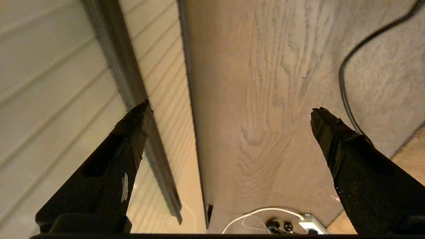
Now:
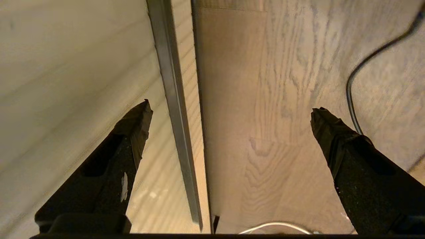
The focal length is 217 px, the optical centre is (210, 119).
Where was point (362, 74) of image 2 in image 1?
[354, 60]
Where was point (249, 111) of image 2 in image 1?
[240, 101]
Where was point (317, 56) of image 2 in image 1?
[309, 42]
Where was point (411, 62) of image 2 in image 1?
[403, 46]
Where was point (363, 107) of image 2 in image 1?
[354, 92]
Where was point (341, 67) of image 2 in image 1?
[334, 53]
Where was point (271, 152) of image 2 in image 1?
[263, 141]
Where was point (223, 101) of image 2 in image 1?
[213, 92]
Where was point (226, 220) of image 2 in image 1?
[219, 208]
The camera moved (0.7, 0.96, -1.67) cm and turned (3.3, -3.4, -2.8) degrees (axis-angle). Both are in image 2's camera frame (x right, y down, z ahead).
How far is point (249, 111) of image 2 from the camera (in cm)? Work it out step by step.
Match in image 1: (240, 101)
Lens distortion: small
Without the rotation = (240, 101) rotated by (-3.3, 3.4, 2.8) degrees = (254, 115)
Disparity in x = 254 - 249 = 5 px, too small to triangulate
Depth: about 50.5 cm
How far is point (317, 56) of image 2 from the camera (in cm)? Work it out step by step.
Match in image 1: (309, 42)
Lens distortion: small
Without the rotation = (309, 42) rotated by (-3.3, 3.4, 2.8) degrees = (326, 59)
Disparity in x = 326 - 317 = 9 px, too small to triangulate
Depth: about 38.1 cm
